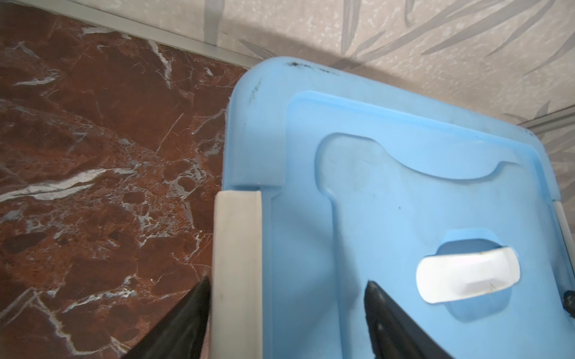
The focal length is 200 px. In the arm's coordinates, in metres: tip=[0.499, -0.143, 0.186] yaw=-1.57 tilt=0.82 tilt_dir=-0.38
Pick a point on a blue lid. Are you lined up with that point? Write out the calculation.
Blue lid: at (390, 177)
Spot straight below the gripper: (284, 295)
Error right in the picture ~ 0.069 m
Error up in the picture ~ 0.058 m
Picture right, in the arm's axes = (cos(yaw), sin(yaw)) = (cos(-1.57), sin(-1.57)) = (0.001, -1.000)
Picture up, in the arm's axes = (-sin(yaw), cos(yaw)) = (1.000, 0.001)
Move = error right * picture right + error up * picture up = 0.069 * (0.001, -1.000) + 0.058 * (1.000, 0.001) = (0.058, -0.069) m
New position = tip + move = (0.499, -0.143) + (0.058, -0.069) = (0.557, -0.212) m
Length of the move = sqrt(0.058**2 + (-0.069)**2) = 0.090 m
Lined up (within 0.02 m)? 0.090 >= 0.02, so no
